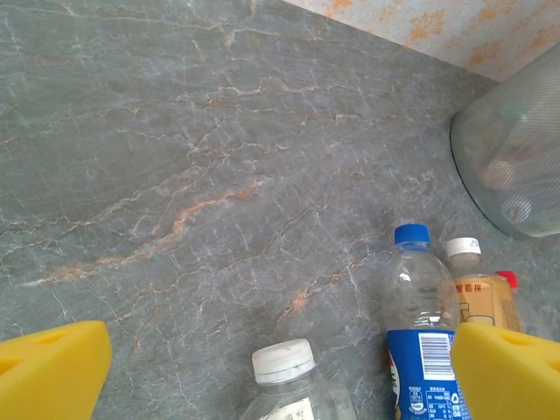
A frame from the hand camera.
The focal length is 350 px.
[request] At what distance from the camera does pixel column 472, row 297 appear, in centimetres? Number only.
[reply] 30.6
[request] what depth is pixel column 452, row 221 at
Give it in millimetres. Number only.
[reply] 415
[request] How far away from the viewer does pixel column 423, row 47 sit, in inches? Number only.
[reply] 20.4
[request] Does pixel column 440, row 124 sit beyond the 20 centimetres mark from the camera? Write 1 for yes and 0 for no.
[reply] 1
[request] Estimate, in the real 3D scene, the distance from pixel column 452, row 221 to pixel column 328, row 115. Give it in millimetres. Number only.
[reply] 200
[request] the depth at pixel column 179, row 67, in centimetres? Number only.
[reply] 30.0
